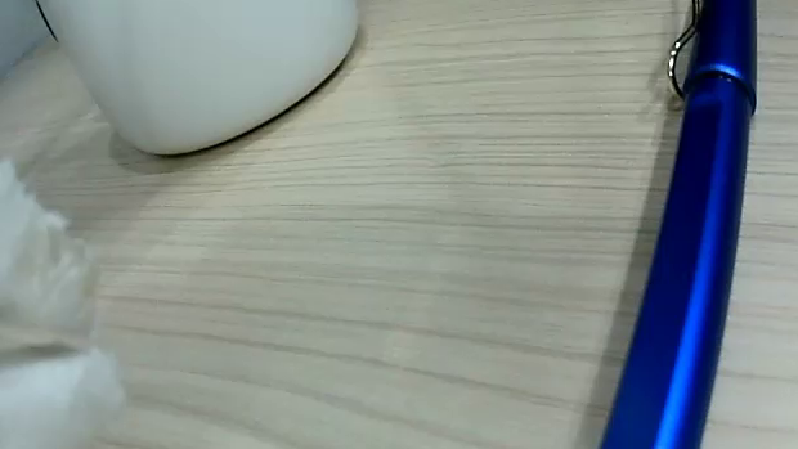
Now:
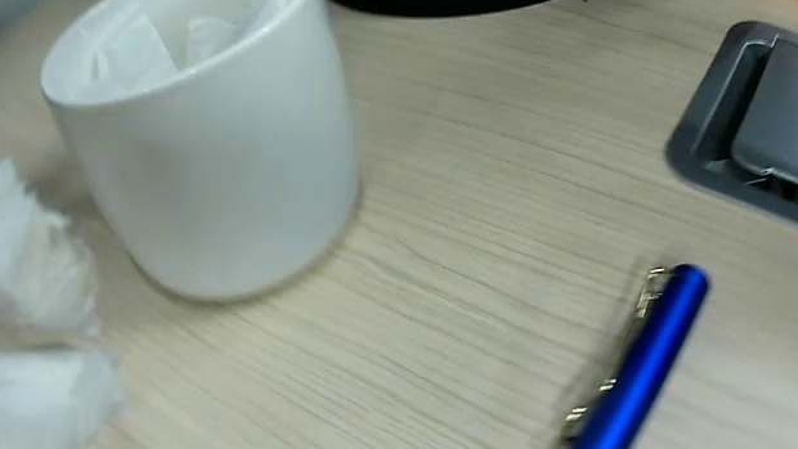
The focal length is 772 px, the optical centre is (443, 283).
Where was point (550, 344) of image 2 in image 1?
[616, 53]
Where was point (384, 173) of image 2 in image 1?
[382, 19]
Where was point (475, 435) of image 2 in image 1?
[567, 133]
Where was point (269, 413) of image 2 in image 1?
[299, 203]
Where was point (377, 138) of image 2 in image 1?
[367, 5]
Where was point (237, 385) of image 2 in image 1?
[253, 198]
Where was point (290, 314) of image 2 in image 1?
[306, 127]
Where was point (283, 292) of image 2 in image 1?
[294, 117]
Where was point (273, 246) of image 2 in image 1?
[277, 31]
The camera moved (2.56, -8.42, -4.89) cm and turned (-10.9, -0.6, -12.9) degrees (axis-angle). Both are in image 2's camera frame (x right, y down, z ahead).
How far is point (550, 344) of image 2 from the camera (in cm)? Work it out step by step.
Match in image 1: (616, 53)
Lens distortion: too large to triangulate
Depth by eye ≈ 19.3 cm
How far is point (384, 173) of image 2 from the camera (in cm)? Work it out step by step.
Match in image 1: (382, 19)
Lens distortion: too large to triangulate
Depth by eye ≈ 24.6 cm
